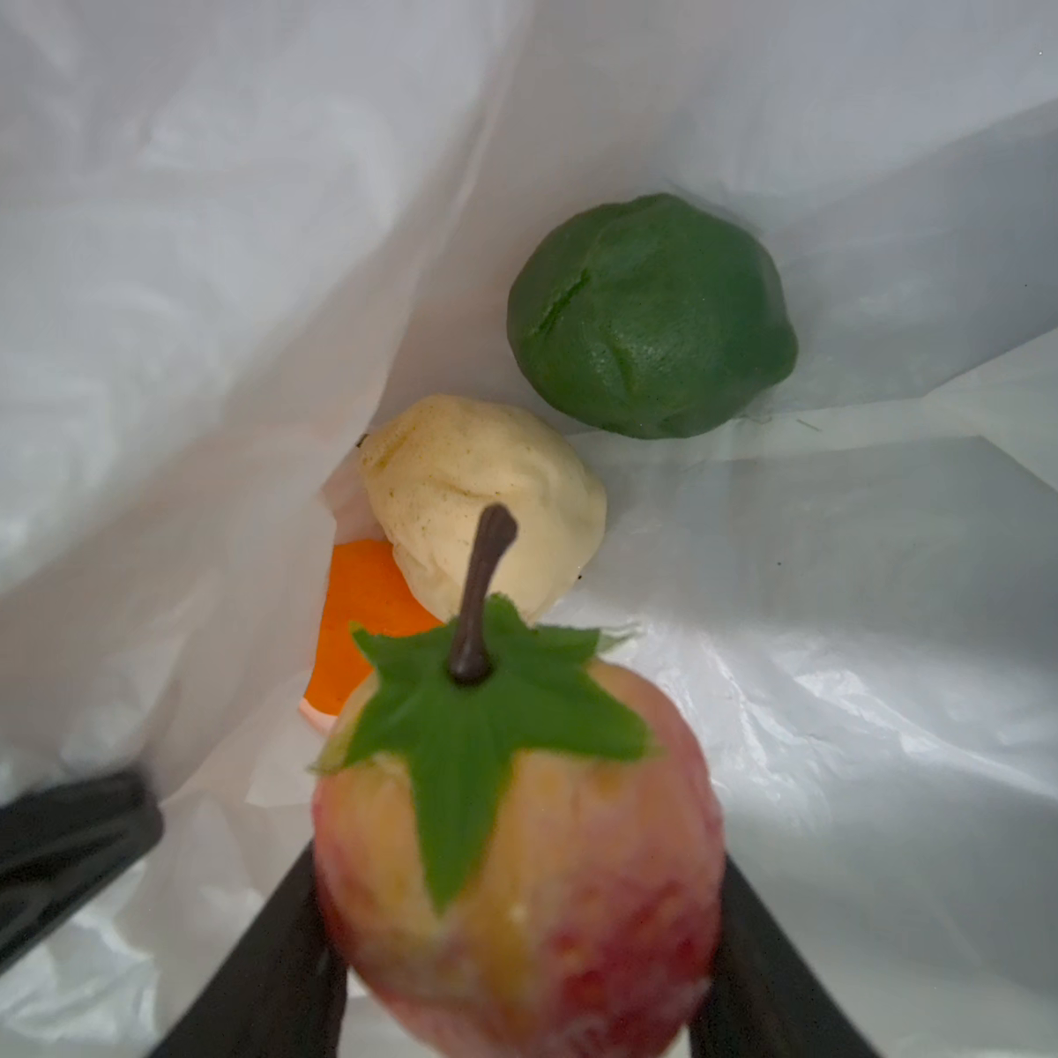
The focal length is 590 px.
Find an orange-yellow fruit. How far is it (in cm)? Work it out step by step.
Location: (562, 964)
Edges: (358, 972), (721, 818)
Size in the image = √((721 − 358)² + (972 − 818)²) = 394 px
Physical size ≈ 4.7 cm
Depth = focal length × physical size ÷ size in the image = 590 × 4.7 ÷ 394 = 7.0 cm
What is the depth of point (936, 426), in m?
0.181
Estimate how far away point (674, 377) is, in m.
0.161
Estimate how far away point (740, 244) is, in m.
0.160
